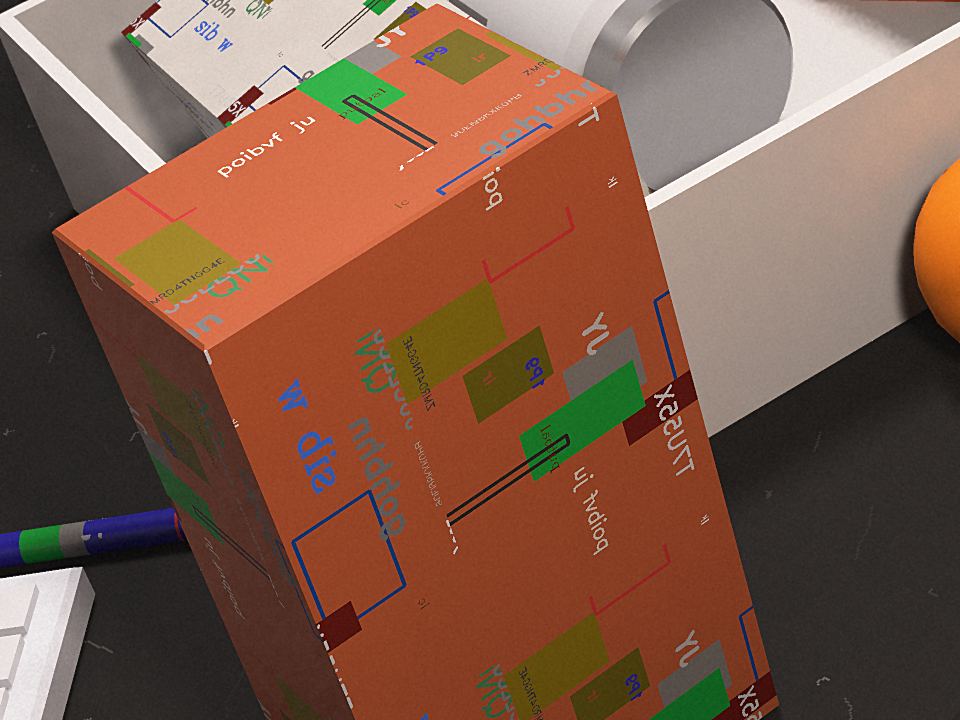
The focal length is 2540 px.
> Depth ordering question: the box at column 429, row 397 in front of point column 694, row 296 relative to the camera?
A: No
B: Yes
B
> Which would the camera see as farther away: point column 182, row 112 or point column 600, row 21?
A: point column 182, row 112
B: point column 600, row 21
A
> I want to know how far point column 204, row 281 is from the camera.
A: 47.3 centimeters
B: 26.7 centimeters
A
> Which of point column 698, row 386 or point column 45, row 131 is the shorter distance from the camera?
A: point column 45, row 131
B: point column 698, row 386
B
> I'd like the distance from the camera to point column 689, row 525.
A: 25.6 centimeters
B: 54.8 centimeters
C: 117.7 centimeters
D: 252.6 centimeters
B
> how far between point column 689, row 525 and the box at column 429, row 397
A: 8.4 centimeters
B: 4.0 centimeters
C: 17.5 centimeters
A
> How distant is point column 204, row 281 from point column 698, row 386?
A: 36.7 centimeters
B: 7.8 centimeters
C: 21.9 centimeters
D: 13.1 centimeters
C
